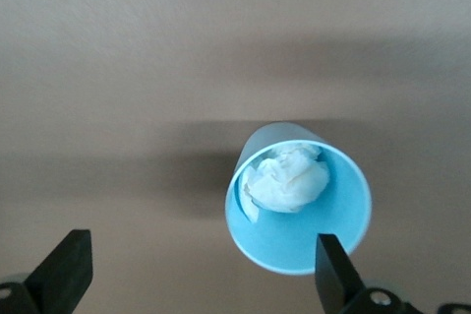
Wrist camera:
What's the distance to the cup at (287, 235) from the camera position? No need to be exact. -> 248 millimetres
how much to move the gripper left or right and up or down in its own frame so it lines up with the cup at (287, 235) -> right by 49 millimetres; down by 27 millimetres
